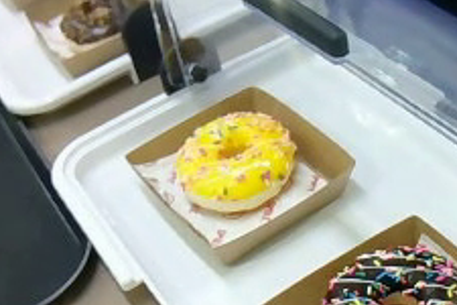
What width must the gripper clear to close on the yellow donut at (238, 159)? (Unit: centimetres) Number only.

9.0

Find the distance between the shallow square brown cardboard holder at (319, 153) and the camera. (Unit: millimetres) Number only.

563

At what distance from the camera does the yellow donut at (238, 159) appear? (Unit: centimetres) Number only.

55.5

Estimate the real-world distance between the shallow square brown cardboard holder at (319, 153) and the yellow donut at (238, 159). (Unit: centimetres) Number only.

6.3

